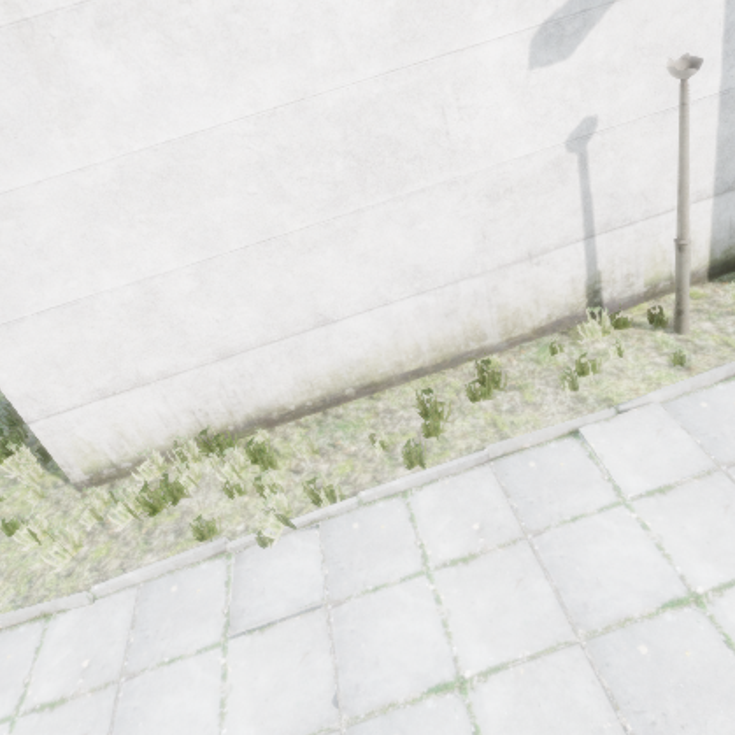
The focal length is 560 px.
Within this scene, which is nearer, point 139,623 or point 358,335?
point 139,623

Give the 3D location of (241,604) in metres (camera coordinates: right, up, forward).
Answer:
(-1.22, -2.26, 5.83)

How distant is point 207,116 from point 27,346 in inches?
135

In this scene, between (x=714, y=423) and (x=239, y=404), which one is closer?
(x=714, y=423)

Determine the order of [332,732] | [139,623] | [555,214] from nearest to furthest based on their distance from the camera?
[332,732]
[139,623]
[555,214]

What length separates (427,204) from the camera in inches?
253

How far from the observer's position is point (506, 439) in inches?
258

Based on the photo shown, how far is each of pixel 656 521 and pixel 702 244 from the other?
419 centimetres

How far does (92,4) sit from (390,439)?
5519mm

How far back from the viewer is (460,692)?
4724 mm

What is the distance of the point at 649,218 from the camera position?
704 centimetres

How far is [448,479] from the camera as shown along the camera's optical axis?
635 centimetres

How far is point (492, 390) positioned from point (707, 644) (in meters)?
3.28

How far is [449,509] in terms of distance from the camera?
6.05 metres

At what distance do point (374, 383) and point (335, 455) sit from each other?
46.2 inches

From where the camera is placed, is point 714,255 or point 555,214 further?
point 714,255

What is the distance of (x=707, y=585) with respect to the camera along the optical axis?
4.78 m

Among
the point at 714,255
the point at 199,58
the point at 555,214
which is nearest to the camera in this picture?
the point at 199,58

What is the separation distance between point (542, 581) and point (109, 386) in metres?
5.36

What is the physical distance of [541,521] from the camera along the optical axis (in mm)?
5643

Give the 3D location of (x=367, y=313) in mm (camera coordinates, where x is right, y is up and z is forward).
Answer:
(3, 722, 7124)

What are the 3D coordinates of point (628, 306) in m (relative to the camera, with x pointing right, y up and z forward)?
(3.68, 0.89, 7.77)

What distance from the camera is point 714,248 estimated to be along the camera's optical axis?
748 centimetres
